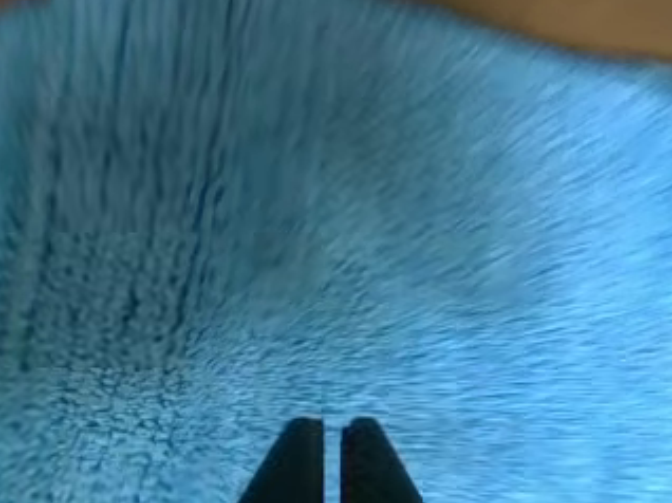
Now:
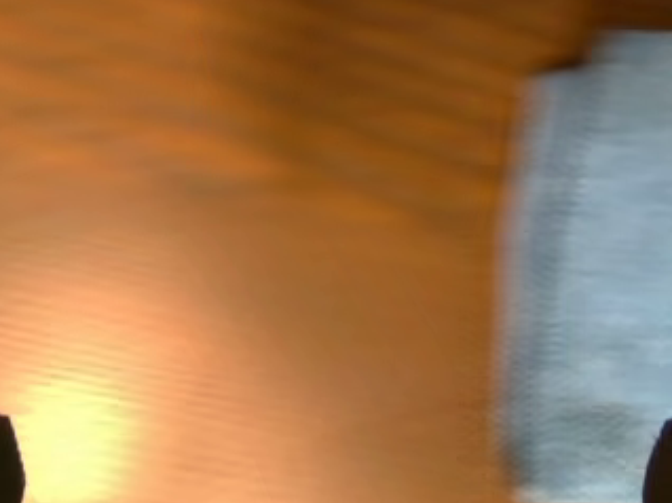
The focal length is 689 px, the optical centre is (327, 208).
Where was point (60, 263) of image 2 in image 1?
out of view
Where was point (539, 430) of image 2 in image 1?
out of view
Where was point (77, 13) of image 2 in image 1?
out of view
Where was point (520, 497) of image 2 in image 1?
out of view
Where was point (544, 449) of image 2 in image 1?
out of view
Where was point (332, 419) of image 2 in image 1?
out of view
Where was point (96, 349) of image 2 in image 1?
out of view
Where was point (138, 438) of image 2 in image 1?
out of view
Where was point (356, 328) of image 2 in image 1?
out of view
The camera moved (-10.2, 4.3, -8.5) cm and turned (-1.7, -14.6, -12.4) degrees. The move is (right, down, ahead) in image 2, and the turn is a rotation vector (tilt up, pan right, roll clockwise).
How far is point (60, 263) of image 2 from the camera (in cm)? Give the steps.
Match in image 1: out of view, so can't triangulate
Estimated depth ≈ 21.8 cm
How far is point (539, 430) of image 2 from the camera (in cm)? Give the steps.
Match in image 1: out of view, so can't triangulate
Estimated depth ≈ 23.5 cm
